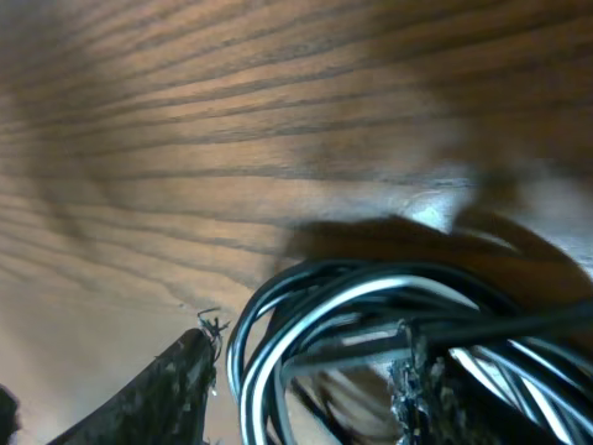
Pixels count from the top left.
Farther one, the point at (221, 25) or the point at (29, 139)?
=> the point at (29, 139)
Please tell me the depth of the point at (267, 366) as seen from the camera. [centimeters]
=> approx. 11.9 cm
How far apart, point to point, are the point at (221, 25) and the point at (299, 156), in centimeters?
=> approx. 4.4 cm
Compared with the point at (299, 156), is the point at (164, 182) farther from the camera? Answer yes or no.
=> yes
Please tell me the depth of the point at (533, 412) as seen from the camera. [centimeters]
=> approx. 10.2 cm
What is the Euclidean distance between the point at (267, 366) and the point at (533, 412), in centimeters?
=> approx. 7.1 cm
